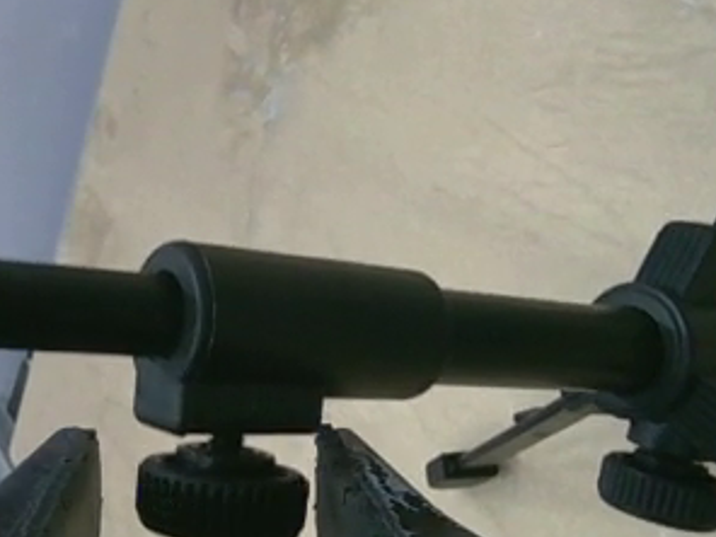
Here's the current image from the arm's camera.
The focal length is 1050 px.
1. Of the two, point 56,405 and point 460,426, which is closest to the camera?
Point 460,426
2. Estimate the camera's range to point 141,175. Round it.
Around 48 centimetres
3. Is it point 359,286 or point 42,148 that's closer to the camera?
Point 359,286
4. How far into the scene is point 228,182, counting from the camera? Round it.
Around 42 centimetres
